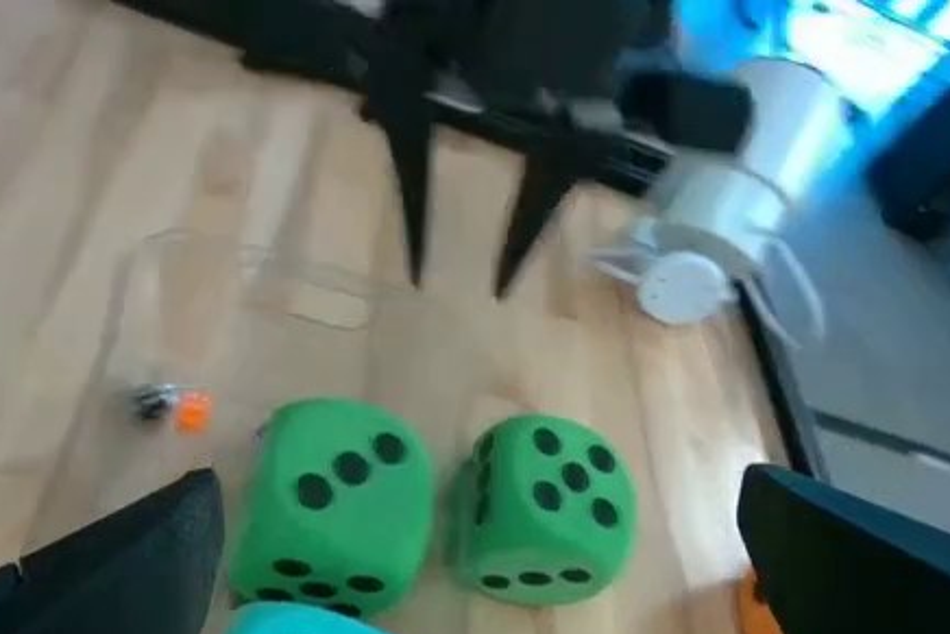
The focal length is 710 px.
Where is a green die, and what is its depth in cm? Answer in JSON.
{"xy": [338, 515], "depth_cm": 29.5}
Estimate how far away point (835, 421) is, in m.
2.252
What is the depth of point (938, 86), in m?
3.347
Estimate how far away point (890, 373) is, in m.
2.558
